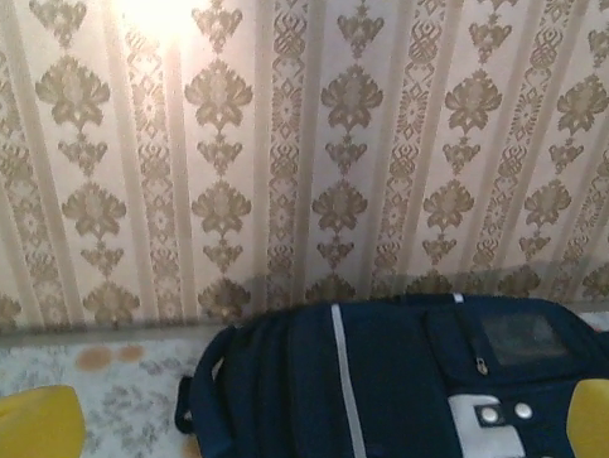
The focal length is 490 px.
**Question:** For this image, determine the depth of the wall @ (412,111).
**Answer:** Relative to the camera, the wall @ (412,111) sits at a depth of 54.8 cm.

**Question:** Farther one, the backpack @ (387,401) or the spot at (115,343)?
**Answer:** Comparing how far the backpack @ (387,401) and the spot at (115,343) are from the camera, the farther is the spot at (115,343).

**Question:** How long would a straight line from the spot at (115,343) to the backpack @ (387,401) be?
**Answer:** The 3D distance between the spot at (115,343) and the backpack @ (387,401) comes to 33.8 cm.

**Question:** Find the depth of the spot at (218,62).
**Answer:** The camera is separated from the spot at (218,62) by 49.1 cm.

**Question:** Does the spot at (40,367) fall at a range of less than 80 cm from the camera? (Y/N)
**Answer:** Y

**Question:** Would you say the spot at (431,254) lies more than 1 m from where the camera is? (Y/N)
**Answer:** N

